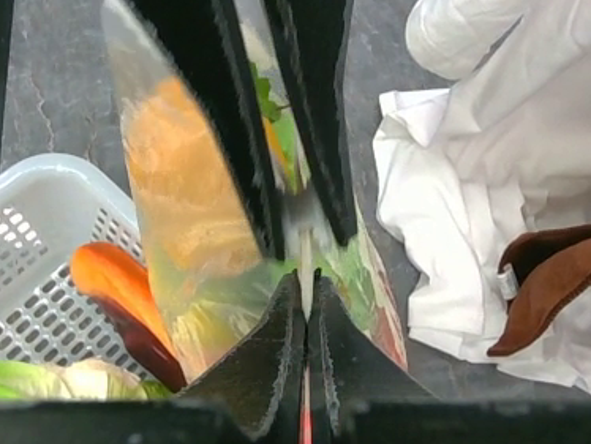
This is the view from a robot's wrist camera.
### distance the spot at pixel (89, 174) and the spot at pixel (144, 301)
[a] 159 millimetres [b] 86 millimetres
b

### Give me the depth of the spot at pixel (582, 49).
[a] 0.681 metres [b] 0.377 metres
b

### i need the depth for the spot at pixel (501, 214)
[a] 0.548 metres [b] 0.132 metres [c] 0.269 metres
a

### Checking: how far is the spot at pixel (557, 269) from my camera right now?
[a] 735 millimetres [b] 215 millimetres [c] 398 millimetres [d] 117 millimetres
c

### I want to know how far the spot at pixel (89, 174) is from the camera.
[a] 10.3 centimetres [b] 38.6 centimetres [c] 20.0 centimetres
b

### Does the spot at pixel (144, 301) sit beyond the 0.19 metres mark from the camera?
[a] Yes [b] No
a

